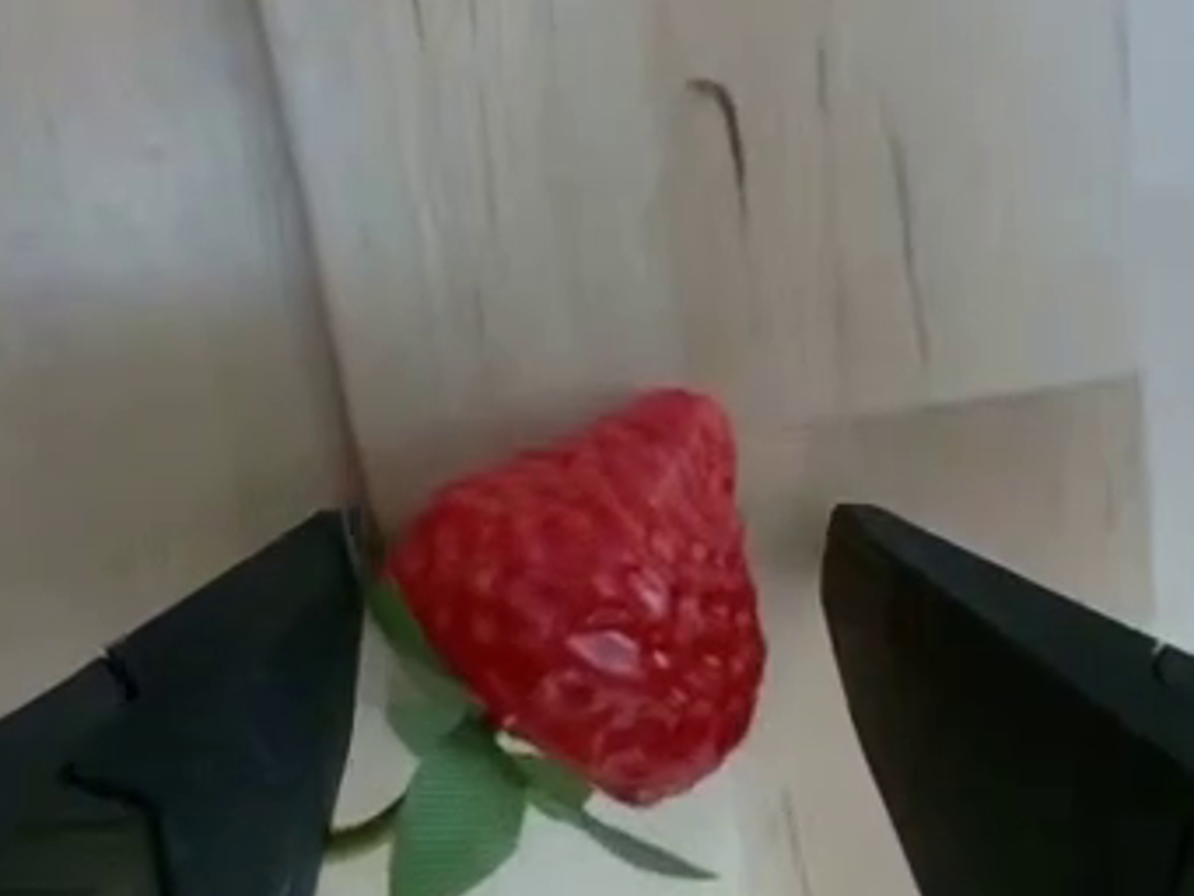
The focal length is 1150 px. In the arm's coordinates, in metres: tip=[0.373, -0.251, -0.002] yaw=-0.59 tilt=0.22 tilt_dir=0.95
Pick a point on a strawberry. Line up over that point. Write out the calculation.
Strawberry: pixel (568, 572)
Spot straight below the gripper: (624, 572)
Error right in the picture ≈ -0.006 m
Error up in the picture ≈ 0.005 m
Picture right, in the arm's axes = (cos(yaw), sin(yaw)) = (cos(-0.59), sin(-0.59)) = (0.831, -0.556)
Picture up, in the arm's axes = (-sin(yaw), cos(yaw)) = (0.556, 0.831)
Move = error right × picture right + error up × picture up = -0.006 × (0.831, -0.556) + 0.005 × (0.556, 0.831) = (-0.002, 0.007) m
Target = tip + move = (0.373, -0.251) + (-0.002, 0.007) = (0.371, -0.244) m
Distance to move = √((-0.002)² + 0.007²) = 0.007 m
Lined up before the move (within 0.02 m)? 0.007 < 0.02, so yes
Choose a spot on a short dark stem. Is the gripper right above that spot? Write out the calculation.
Short dark stem: pixel (358, 838)
Spot straight below the gripper: (624, 572)
Error right in the picture ≈ -0.026 m
Error up in the picture ≈ -0.028 m
Picture right, in the arm's axes = (cos(yaw), sin(yaw)) = (cos(-0.59), sin(-0.59)) = (0.831, -0.556)
Picture up, in the arm's axes = (-sin(yaw), cos(yaw)) = (0.556, 0.831)
Move = error right × picture right + error up × picture up = -0.026 × (0.831, -0.556) + (-0.028) × (0.556, 0.831) = (-0.037, -0.009) m
Target = tip + move = (0.373, -0.251) + (-0.037, -0.009) = (0.336, -0.260) m
Distance to move = √((-0.037)² + (-0.009)²) = 0.038 m
Lined up (within 0.02 m)? 0.038 ≥ 0.02, so no
